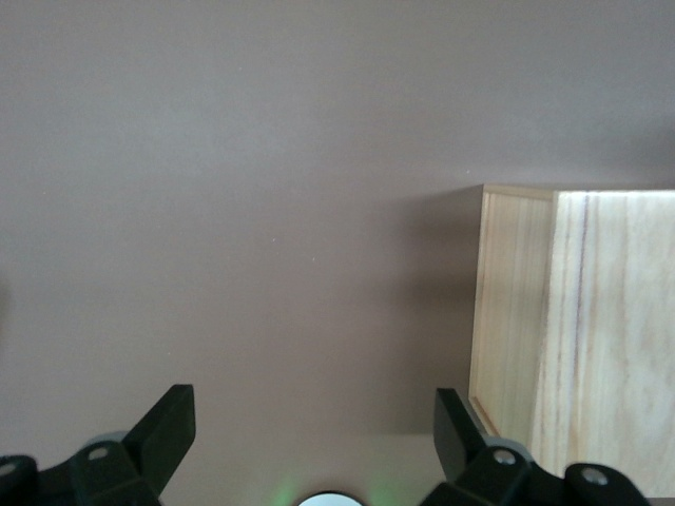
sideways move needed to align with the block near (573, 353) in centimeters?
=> 25.1 right
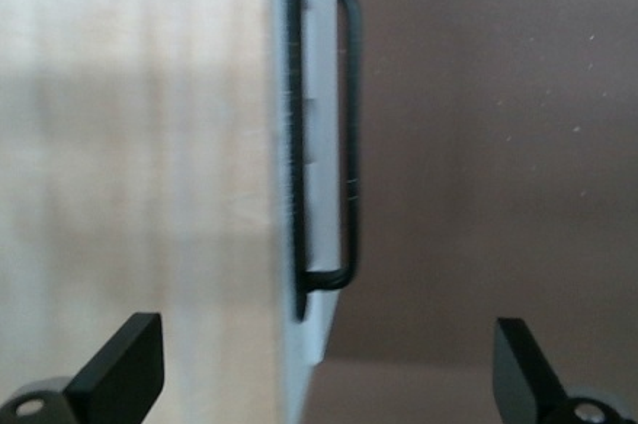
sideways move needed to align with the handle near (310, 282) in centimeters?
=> 1.9 left
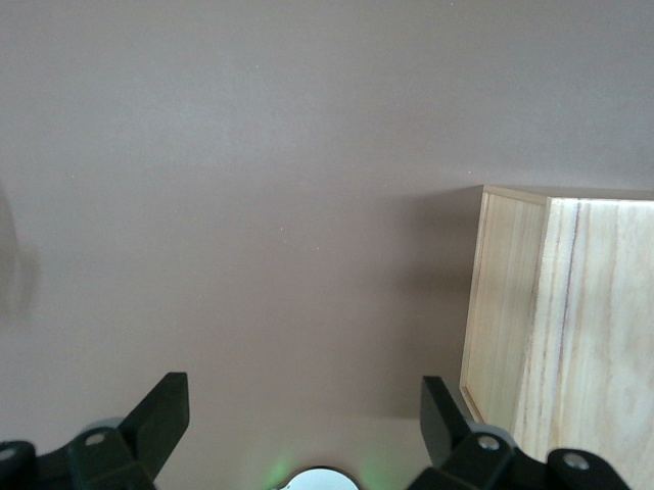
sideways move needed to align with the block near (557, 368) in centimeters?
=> 26.1 right
